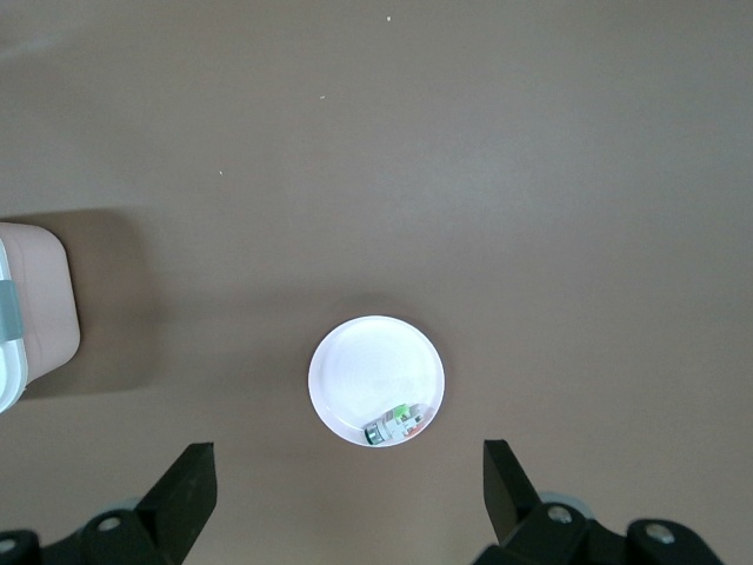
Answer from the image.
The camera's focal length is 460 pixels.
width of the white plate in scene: 18.4cm
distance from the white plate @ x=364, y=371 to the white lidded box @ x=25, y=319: 40.4cm
